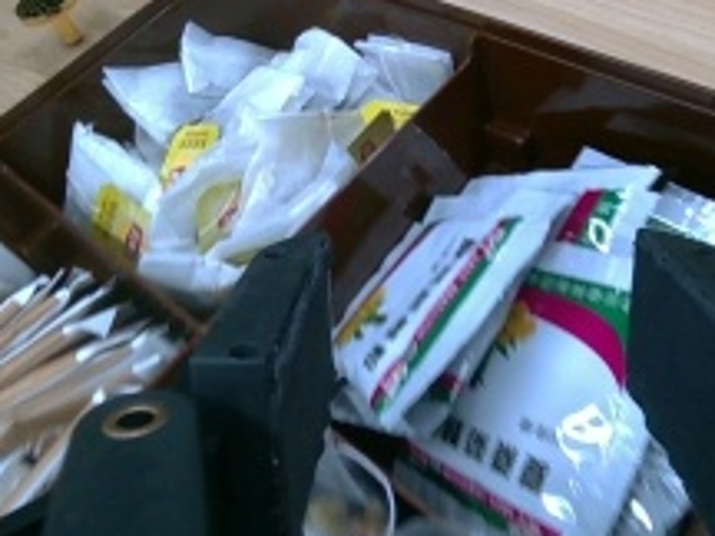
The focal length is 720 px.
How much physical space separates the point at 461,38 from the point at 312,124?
57mm

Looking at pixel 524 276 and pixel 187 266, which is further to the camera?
pixel 187 266

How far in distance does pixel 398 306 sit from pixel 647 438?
0.079m

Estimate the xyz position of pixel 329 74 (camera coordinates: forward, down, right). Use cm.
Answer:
(25.2, -6.8, -0.9)

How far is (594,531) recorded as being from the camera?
0.149 meters

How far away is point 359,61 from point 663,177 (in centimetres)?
11.2

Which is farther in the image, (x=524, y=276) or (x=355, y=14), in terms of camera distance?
(x=355, y=14)

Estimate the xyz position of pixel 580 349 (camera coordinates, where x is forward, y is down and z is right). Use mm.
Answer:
(169, 19, 53)

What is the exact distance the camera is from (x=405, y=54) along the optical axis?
9.75 inches

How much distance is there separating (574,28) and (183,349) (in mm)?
213

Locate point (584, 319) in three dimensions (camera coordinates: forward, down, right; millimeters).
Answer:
(172, 13, 55)

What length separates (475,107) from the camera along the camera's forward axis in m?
0.238

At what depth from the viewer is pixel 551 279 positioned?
18.5 centimetres

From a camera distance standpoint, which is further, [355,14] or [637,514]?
[355,14]

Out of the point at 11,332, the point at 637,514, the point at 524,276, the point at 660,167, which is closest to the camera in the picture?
the point at 637,514

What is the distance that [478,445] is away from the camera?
0.172 meters

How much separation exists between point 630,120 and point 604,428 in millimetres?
96

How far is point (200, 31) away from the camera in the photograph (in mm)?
289

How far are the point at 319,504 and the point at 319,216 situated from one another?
0.083 metres

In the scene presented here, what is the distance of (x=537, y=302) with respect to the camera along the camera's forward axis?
0.599ft

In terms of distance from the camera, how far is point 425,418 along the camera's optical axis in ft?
0.592

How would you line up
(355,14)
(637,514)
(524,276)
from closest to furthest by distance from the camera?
(637,514) → (524,276) → (355,14)

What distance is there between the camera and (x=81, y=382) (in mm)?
200
